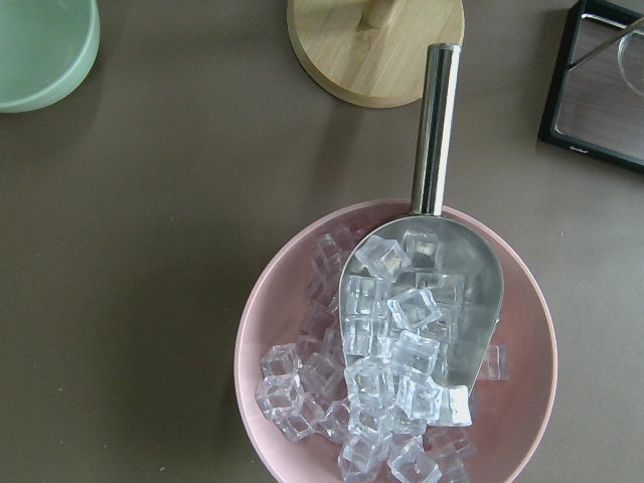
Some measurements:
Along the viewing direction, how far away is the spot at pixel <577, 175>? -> 15.9 inches.
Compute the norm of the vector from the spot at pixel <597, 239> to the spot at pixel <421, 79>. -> 8.1 inches.
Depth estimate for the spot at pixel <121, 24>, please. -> 14.8 inches.
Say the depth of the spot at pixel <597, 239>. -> 15.8 inches.
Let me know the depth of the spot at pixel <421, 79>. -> 15.1 inches.
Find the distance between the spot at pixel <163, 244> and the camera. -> 14.4 inches.
